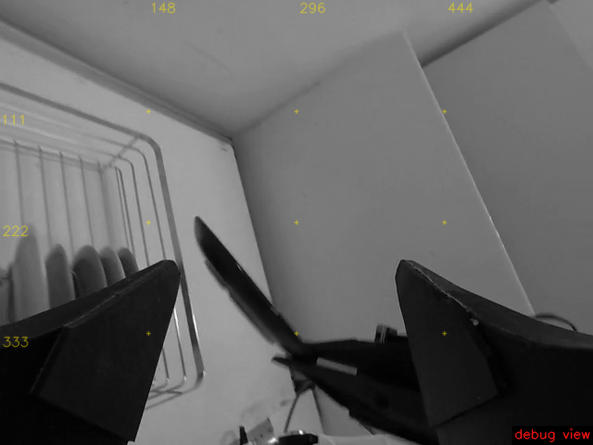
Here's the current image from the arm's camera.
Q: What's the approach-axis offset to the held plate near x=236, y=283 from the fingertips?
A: 41 mm
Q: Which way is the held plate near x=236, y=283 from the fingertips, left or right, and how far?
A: 35 mm to the left
